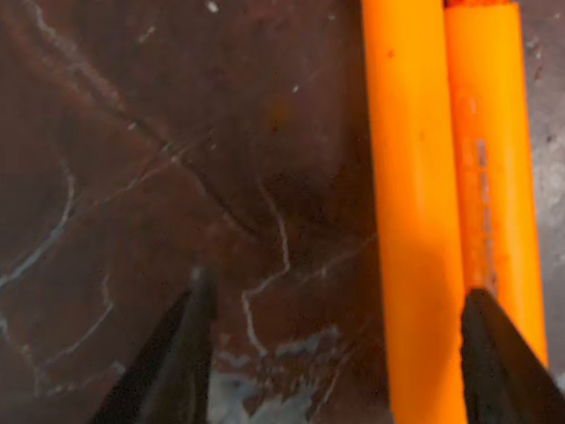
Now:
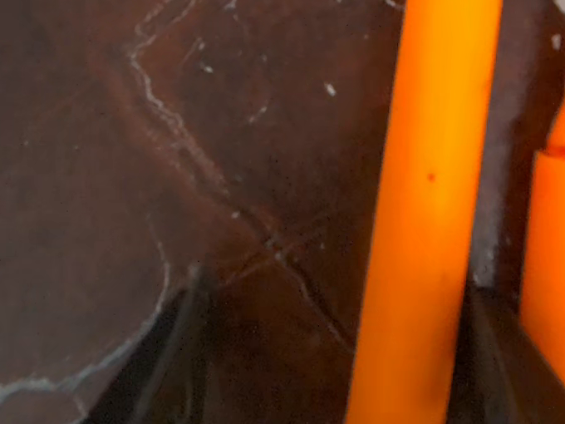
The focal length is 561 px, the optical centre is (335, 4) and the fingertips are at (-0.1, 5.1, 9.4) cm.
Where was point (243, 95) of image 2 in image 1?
[132, 18]
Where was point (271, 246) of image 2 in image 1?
[167, 151]
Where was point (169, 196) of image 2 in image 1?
[68, 116]
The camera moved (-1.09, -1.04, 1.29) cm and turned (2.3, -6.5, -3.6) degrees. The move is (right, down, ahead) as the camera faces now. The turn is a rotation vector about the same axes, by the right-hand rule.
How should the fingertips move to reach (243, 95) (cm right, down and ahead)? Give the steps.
In image 1: (132, 18)
Lens distortion: small, but non-square pixels can throw off triangulation
Depth by eye ≈ 10.0 cm
Right of the camera = (x − centre x) × depth ÷ focal length = (243 − 335) × 10.0 ÷ 561 = -1.6 cm
Down from the camera = (y − centre y) × depth ÷ focal length = (95 − 4) × 10.0 ÷ 561 = 1.6 cm
Offset = (right, down, depth) − fingertips = (-1.6, 1.6, 10.0) − (-0.1, 5.1, 9.4) = (-1.5, -3.5, 0.6) cm
Between the fingers? no
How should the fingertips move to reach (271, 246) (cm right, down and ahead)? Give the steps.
In image 1: (167, 151)
Lens distortion: small
Without the rotation = (167, 151) rotated by (-2.3, 6.5, 3.6) degrees = (224, 162)
Parallax in y = 162 − 246 = -84 px
Pixels from centre = 162 − 4 = 158 px
Depth = (focal length × move down − pixels from centre × move ahead) ÷ parallax = (561 × (-1.04) − 158 × 1.29) ÷ (-84) = (-583.44 − 203.82) ÷ (-84) = -787.26 ÷ (-84) = 9.4 cm
Right of the camera ≈ -1.1 cm
Down from the camera ≈ 3.8 cm
Offset = (right, down, depth) − fingertips = (-1.1, 3.8, 9.4) − (-0.1, 5.1, 9.4) = (-1.0, -1.3, 0.0) cm
Between the fingers? maybe
